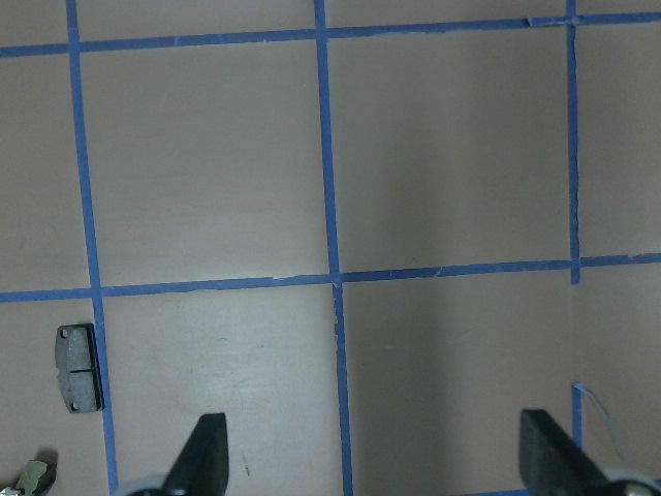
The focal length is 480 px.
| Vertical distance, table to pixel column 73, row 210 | 0.000 m |
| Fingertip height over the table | 0.322 m |
